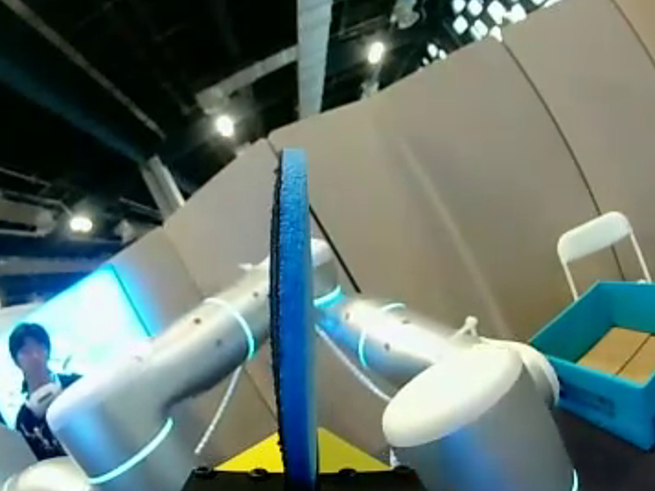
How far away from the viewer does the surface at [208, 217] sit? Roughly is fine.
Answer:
Around 6 ft.
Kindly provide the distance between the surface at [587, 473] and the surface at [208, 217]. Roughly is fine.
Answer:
Around 6 ft.
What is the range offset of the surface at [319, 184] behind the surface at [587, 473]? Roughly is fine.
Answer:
Around 4 ft.
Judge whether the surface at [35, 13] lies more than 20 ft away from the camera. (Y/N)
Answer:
N.
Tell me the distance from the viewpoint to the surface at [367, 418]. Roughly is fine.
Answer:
Around 6 ft.
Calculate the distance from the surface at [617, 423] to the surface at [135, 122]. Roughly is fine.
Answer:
Around 20 ft.
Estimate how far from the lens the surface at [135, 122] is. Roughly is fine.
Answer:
Around 16 ft.
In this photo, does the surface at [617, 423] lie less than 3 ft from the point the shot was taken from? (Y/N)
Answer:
Y.
